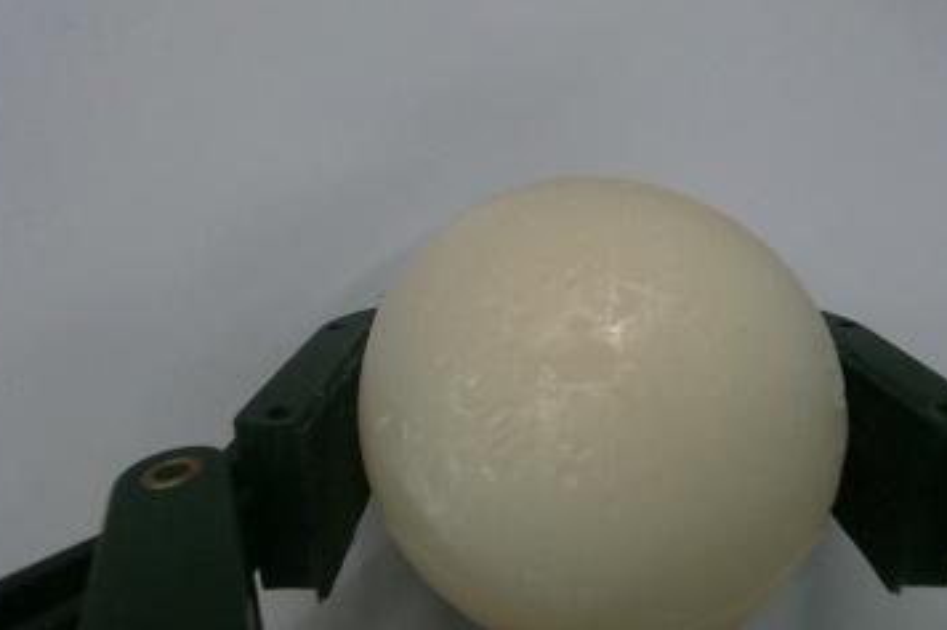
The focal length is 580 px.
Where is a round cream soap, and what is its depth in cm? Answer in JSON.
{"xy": [605, 394], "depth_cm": 6.6}
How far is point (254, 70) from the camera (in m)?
0.147
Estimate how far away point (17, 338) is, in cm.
11.7
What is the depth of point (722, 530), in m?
0.063
